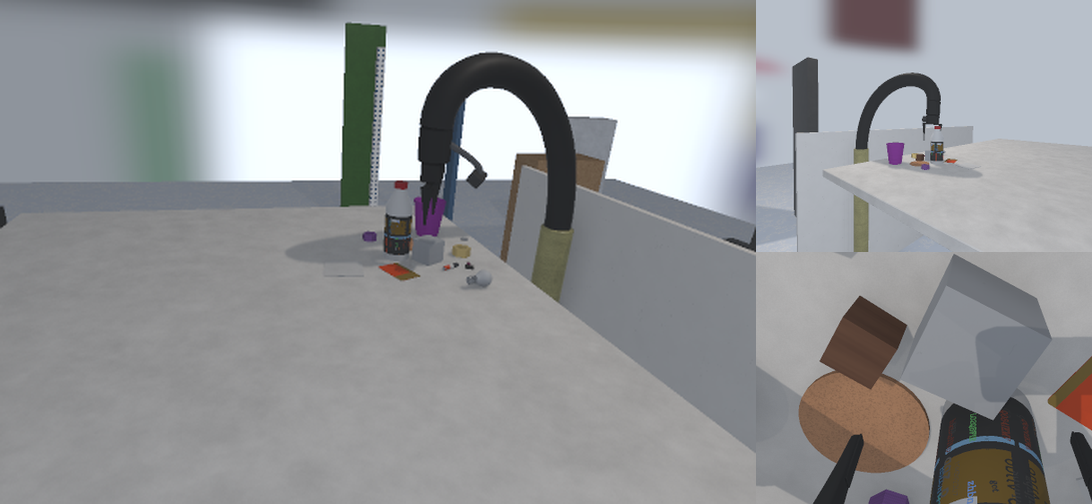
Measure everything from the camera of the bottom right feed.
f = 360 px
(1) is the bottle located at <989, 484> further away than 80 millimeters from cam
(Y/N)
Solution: Y
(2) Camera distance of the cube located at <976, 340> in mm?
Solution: The estimated depth of the cube located at <976, 340> from the camera is 160 millimeters.
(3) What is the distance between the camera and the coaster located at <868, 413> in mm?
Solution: The camera is separated from the coaster located at <868, 413> by 253 millimeters.
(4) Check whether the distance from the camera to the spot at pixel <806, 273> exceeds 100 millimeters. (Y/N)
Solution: Y
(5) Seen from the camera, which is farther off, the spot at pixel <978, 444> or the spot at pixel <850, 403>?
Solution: From the camera's viewpoint, the farther of the spot at pixel <978, 444> and the spot at pixel <850, 403> is the spot at pixel <850, 403>.
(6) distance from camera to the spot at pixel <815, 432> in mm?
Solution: From the viewpoint of this photo, the spot at pixel <815, 432> is 268 millimeters away.
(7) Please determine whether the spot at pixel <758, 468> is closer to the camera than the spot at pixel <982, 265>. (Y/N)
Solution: N
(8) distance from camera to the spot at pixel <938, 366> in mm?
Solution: The camera is separated from the spot at pixel <938, 366> by 169 millimeters.
